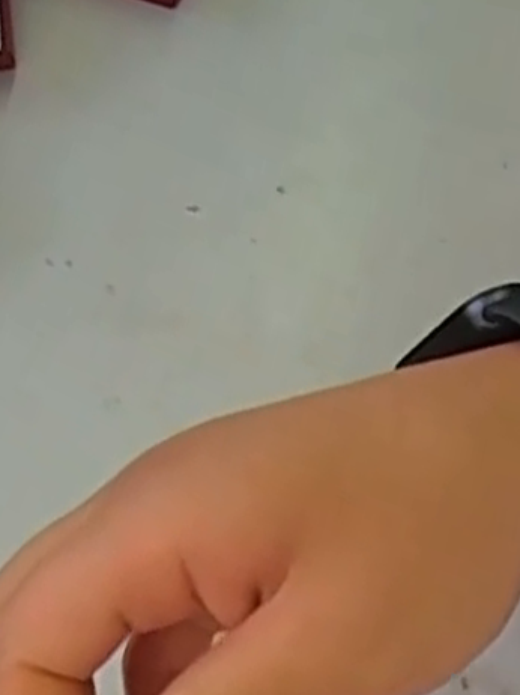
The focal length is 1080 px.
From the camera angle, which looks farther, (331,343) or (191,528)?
(331,343)

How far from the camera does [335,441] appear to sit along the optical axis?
0.203m

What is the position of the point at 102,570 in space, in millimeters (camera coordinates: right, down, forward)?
(-27, 38, 189)

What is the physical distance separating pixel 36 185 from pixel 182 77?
0.073 metres

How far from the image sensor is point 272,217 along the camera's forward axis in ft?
1.280

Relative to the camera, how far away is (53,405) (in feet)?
1.200

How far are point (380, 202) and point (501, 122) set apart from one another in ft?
0.193

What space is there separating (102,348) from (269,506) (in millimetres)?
194

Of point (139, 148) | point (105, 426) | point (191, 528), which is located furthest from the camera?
point (139, 148)

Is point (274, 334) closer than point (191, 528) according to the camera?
No

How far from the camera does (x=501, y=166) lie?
394mm

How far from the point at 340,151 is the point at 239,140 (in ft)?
0.125

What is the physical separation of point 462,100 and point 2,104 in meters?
0.179

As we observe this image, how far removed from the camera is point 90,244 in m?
0.386

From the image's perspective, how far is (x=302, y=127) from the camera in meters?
0.405

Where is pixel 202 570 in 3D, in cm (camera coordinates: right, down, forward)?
(-1.0, 3.8, 19.0)

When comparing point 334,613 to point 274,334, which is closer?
point 334,613

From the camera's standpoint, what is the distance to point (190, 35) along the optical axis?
0.422 m

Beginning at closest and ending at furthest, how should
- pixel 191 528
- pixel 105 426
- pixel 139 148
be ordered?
pixel 191 528 → pixel 105 426 → pixel 139 148

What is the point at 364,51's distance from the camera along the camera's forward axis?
42.1cm

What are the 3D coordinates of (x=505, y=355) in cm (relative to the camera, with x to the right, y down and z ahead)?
(5.2, 0.1, 23.1)

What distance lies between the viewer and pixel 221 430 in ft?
0.697

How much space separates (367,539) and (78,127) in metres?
0.263
